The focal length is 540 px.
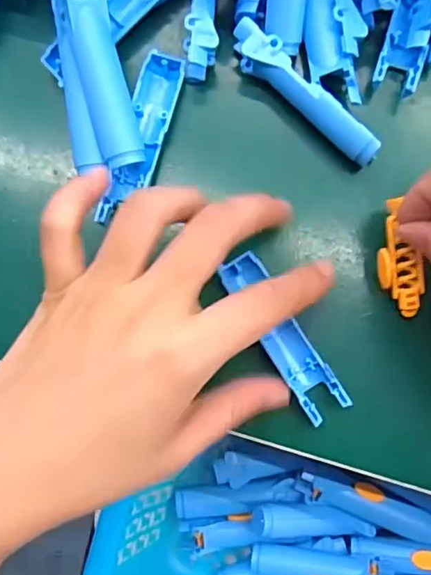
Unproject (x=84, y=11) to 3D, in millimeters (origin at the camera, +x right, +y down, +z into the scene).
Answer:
(-52, -109, 228)

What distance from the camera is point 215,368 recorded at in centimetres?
18.6

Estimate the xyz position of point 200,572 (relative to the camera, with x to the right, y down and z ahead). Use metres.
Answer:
(-0.009, 0.174, 0.318)

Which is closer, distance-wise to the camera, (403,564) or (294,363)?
(294,363)

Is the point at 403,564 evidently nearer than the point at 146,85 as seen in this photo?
No

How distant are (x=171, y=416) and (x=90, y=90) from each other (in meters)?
0.140

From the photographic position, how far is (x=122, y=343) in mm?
179

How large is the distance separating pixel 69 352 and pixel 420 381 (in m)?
0.158

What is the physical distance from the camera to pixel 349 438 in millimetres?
236

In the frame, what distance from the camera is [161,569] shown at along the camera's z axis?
0.304m

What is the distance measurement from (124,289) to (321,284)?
79 millimetres

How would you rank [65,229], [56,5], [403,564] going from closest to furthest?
[65,229] → [56,5] → [403,564]

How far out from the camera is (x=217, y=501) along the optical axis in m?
0.311

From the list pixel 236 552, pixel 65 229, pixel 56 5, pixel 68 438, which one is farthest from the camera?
pixel 236 552

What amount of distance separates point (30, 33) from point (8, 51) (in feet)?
0.048

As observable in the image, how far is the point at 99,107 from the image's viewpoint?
0.767ft

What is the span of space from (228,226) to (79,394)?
0.078 metres

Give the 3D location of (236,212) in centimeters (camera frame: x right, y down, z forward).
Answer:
(0.7, -2.6, 20.0)

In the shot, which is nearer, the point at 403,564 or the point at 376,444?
the point at 376,444

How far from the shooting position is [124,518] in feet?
0.862

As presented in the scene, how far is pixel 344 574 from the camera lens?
0.941 ft

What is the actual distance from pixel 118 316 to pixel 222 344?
3.7cm

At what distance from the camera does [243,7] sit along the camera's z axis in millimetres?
241
